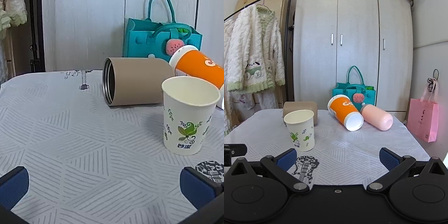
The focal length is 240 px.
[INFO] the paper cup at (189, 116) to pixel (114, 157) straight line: 9.7 centimetres
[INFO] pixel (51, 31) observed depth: 93.2 centimetres
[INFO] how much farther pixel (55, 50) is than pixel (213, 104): 73.7 centimetres
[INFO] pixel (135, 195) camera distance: 22.3 centimetres
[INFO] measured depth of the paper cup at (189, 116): 24.5 centimetres
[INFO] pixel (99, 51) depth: 101.3 centimetres
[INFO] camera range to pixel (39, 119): 33.6 centimetres
